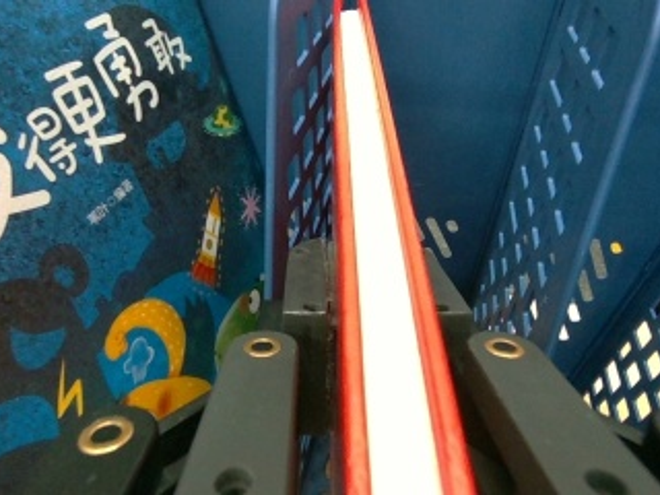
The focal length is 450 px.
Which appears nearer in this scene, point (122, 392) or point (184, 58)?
point (122, 392)

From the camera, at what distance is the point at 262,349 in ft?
0.24

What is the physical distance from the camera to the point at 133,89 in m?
0.15

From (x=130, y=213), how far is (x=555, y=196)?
5.52 inches

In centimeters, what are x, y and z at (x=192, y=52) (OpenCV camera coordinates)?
(-5.7, -8.1, 18.4)

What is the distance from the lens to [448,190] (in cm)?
22.7

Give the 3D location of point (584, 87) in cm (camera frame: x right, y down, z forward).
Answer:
(7.2, -4.5, 12.9)

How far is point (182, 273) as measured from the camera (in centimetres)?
18.0

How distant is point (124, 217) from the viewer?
15.1 centimetres

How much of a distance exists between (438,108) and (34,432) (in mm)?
190

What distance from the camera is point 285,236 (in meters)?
0.14

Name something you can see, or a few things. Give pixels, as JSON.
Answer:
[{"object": "red book", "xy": [384, 207]}]

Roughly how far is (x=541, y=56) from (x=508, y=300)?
0.10 meters

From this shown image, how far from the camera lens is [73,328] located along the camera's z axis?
13.3 centimetres

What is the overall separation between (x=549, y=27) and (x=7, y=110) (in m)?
0.18

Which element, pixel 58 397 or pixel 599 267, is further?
pixel 599 267

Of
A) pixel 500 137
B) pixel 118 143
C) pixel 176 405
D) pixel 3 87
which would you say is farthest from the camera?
pixel 500 137

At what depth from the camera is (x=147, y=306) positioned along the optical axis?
0.16 m
